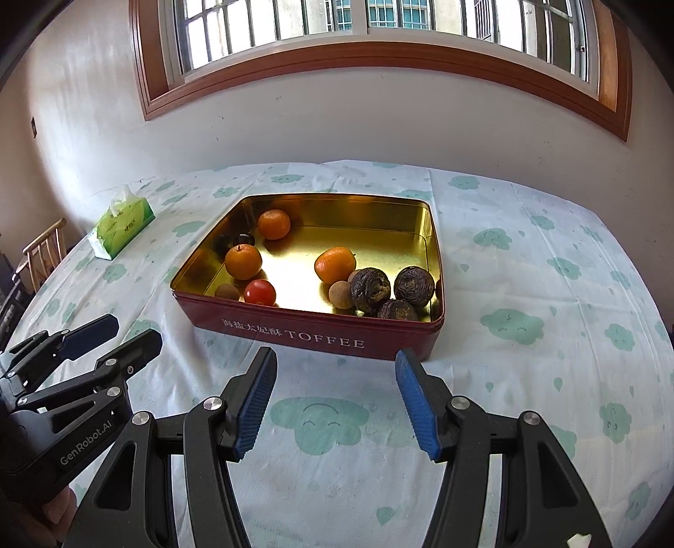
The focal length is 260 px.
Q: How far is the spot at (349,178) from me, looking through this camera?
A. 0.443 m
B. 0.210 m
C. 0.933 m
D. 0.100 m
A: A
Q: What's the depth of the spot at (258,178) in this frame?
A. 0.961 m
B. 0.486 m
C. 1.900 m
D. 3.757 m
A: B
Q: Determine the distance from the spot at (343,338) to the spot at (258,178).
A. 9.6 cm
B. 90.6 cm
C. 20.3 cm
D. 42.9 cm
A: D
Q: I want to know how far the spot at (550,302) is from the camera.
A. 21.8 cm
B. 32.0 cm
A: A
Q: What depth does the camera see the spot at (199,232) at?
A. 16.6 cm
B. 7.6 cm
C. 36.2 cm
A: C
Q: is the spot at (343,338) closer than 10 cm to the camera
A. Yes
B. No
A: B
